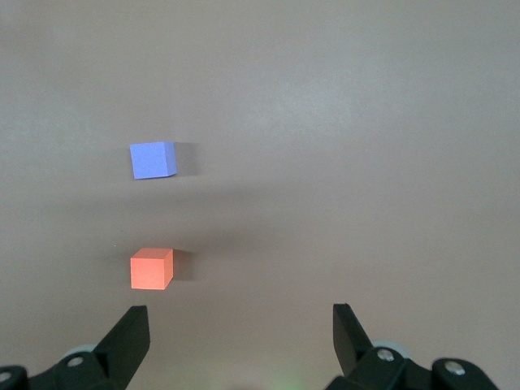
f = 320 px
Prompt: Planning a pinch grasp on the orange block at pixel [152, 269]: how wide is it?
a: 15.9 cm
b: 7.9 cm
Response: b

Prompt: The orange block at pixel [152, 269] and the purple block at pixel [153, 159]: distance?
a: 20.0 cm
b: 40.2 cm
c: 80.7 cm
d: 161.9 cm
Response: a

